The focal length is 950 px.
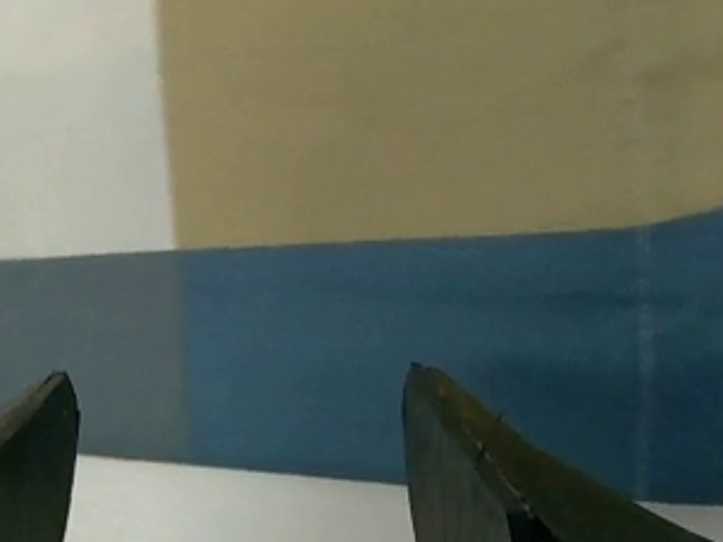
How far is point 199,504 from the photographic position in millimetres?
273

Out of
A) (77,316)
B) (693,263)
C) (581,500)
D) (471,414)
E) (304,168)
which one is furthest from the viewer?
(77,316)

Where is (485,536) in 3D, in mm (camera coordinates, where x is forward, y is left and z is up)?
(95, -12, -26)

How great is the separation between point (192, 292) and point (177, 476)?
56mm

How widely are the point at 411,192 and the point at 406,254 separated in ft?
0.050

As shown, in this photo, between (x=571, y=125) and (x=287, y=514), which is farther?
(x=287, y=514)

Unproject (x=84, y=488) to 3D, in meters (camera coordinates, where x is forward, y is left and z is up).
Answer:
(0.295, 0.089, -0.070)

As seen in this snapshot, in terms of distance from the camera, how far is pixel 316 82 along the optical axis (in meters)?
0.243

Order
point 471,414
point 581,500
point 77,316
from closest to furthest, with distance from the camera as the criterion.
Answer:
point 581,500 < point 471,414 < point 77,316

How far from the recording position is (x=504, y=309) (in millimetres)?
225

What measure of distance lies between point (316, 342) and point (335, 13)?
85mm

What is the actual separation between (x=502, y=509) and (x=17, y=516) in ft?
0.193

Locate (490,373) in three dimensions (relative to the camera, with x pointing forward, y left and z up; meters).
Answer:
(0.227, -0.030, -0.024)

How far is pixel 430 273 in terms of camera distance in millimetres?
232

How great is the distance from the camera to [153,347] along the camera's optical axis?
0.905 feet

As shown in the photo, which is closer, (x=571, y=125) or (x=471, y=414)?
(x=471, y=414)

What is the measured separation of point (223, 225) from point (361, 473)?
0.253 ft

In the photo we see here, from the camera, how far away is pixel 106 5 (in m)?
0.274

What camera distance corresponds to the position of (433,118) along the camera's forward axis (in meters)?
0.229

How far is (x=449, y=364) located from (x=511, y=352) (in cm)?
1.6

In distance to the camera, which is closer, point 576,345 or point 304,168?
point 576,345

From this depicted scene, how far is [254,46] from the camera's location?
0.825ft

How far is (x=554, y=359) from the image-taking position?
0.220 meters
